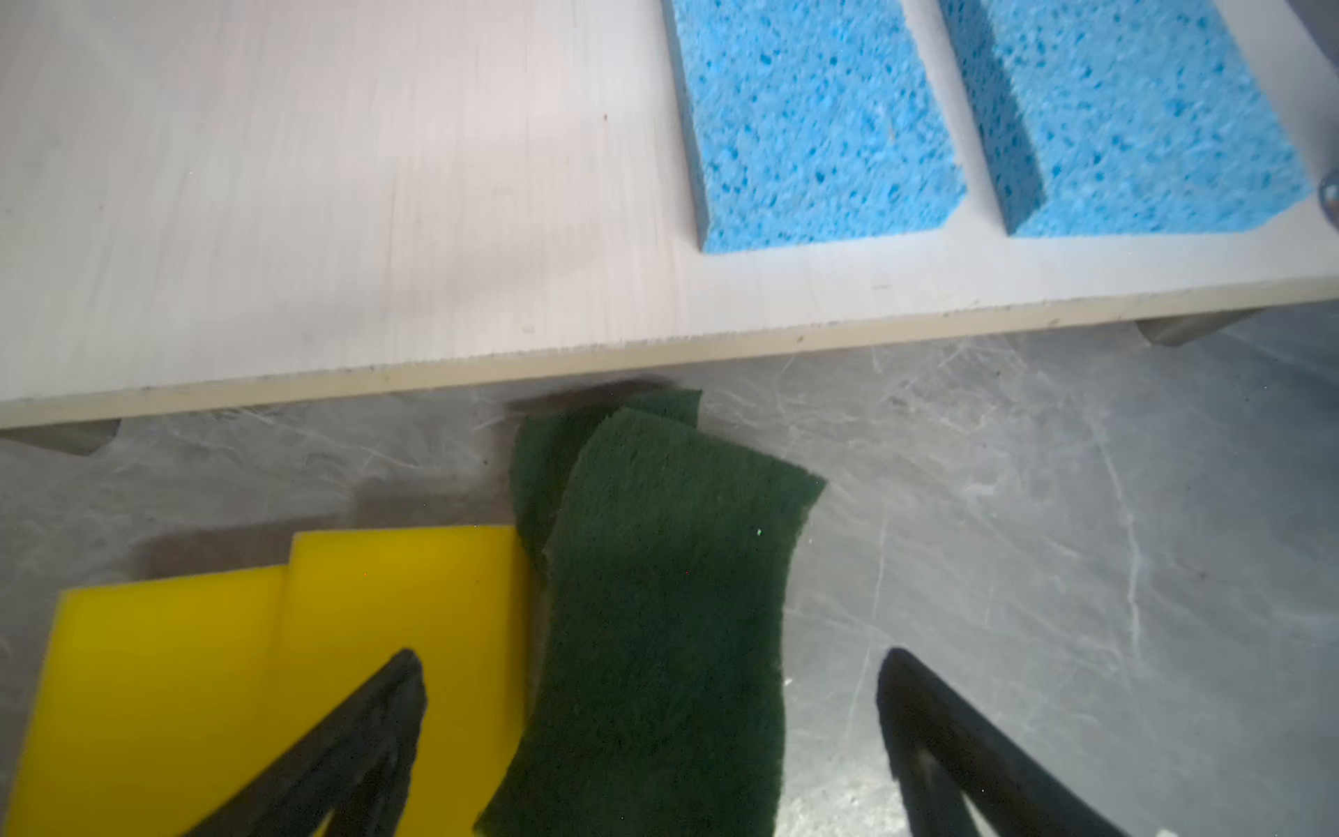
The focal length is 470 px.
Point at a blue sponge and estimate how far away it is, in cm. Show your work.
Location: (820, 149)
Edge pixels: (683, 128), (932, 97)
Span in pixels = √((932 - 683)² + (128 - 97)²) = 251 px
Actual span ≈ 7.5 cm
Depth = focal length · actual span / span in pixels = 470 · 7.5 / 251 = 14.0 cm
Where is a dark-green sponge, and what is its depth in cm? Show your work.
Location: (653, 745)
Edge pixels: (551, 621), (781, 678)
Span in pixels = √((781 - 551)² + (678 - 621)²) = 237 px
Actual span ≈ 6.3 cm
Depth = focal length · actual span / span in pixels = 470 · 6.3 / 237 = 12.5 cm
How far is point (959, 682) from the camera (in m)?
0.167
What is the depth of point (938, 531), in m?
0.182
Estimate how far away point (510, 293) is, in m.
0.137
